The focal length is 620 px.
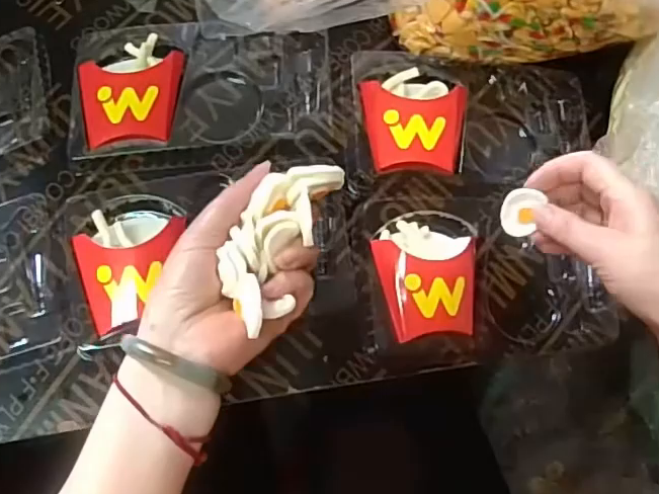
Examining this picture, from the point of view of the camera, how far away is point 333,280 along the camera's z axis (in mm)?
431

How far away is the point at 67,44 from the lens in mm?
480

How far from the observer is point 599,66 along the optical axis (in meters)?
0.52

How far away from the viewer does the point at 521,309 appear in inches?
18.04

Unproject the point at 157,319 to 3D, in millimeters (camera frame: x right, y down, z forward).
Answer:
(-93, 36, 327)

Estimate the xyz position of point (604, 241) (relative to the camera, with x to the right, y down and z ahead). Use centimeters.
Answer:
(15.8, -0.9, 33.8)

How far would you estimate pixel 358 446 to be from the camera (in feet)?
1.92

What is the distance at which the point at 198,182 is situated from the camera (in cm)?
45.0

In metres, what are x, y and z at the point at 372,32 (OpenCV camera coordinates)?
(0.033, -0.185, 0.509)

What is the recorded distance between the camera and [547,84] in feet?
1.66

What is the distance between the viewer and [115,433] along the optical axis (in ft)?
1.01

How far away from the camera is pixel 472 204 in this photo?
18.62 inches
